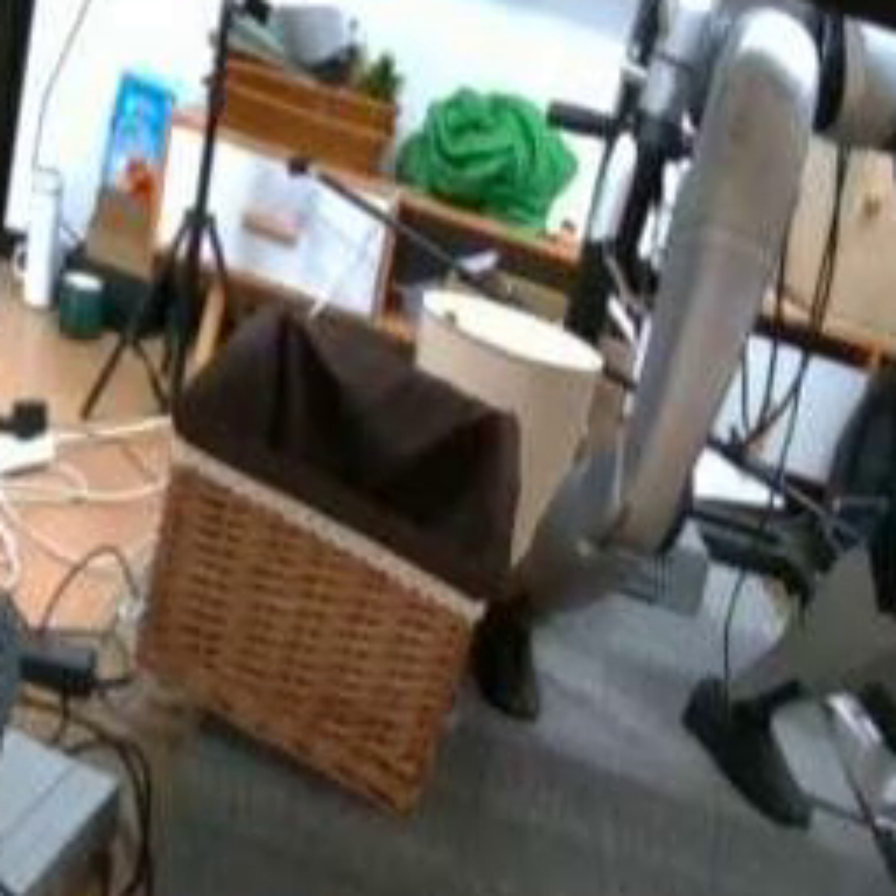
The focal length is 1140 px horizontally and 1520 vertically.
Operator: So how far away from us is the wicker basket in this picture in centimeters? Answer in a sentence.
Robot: That's 105 cm.
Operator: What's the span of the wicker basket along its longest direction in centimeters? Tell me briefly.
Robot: Best guess, 29 cm.
